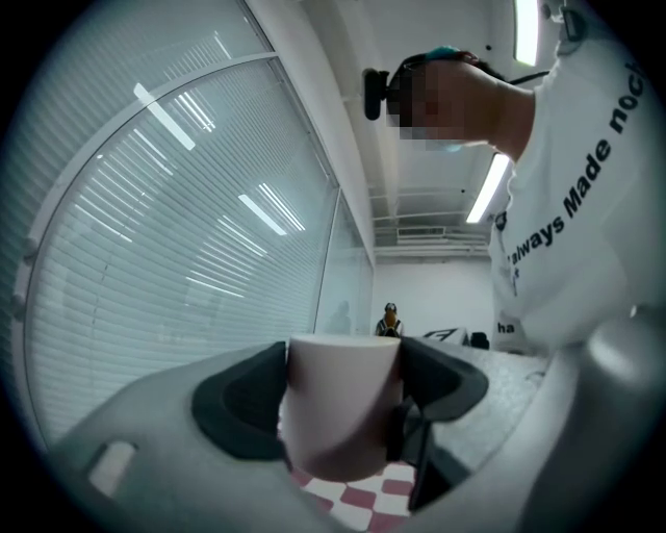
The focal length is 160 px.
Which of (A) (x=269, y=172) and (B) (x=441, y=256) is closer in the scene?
(A) (x=269, y=172)

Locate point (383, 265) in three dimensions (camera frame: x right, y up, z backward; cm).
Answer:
(100.4, -3.1, -345.2)

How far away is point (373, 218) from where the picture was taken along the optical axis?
3069mm

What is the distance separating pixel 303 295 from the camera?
0.858m

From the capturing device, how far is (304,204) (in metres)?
0.869

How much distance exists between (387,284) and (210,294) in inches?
126.21

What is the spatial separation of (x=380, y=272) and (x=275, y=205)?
303.4 cm

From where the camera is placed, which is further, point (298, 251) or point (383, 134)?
point (383, 134)

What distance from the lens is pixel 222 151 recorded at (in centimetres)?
37.9

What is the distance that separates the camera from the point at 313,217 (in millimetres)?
974

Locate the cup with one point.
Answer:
(342, 407)

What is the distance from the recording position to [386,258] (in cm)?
352.2

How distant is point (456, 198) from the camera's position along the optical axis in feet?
7.618

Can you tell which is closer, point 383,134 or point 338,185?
point 338,185

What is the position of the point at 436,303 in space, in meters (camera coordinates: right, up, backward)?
(1.998, -0.797, -2.865)

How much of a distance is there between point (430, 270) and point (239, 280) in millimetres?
3554

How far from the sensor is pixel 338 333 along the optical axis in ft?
4.398

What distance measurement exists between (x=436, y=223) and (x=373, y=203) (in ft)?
4.837
